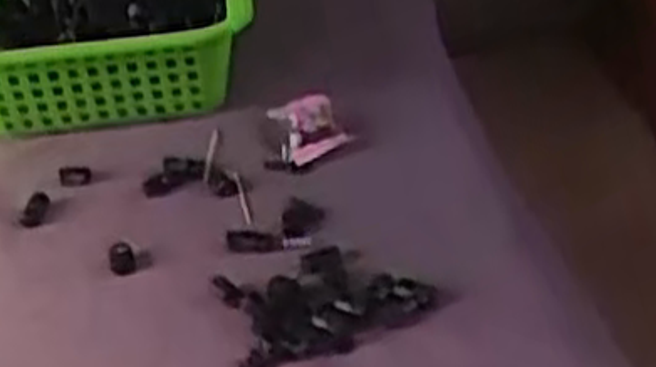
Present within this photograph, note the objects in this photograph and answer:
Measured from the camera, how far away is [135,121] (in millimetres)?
817

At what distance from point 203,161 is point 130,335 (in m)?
0.171

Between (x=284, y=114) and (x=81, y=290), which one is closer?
(x=81, y=290)

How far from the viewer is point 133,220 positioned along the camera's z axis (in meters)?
0.716

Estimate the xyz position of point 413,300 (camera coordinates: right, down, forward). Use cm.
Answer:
(4.6, 6.3, 61.3)

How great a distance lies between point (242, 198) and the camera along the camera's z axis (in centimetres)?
72.6

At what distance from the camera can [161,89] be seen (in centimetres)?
80.0

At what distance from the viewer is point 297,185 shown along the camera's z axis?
0.756 m

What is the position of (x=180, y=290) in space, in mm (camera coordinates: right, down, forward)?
(-84, 61, 656)

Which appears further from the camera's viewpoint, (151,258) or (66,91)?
(66,91)

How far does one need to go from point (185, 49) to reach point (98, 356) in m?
0.237

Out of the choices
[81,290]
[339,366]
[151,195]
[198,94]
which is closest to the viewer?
[339,366]

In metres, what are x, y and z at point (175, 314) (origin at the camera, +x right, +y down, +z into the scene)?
(-0.084, 0.072, 0.636)

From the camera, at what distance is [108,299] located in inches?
25.77

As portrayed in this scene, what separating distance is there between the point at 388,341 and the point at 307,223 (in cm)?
11.9

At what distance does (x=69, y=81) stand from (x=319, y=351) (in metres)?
0.290

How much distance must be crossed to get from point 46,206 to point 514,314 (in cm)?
31.2

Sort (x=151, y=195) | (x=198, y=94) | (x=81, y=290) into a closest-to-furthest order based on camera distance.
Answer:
(x=81, y=290), (x=151, y=195), (x=198, y=94)

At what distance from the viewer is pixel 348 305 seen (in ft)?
2.012

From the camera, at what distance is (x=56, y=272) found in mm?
676

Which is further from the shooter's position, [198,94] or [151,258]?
[198,94]

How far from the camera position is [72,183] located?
0.758 m

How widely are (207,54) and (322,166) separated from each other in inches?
4.33
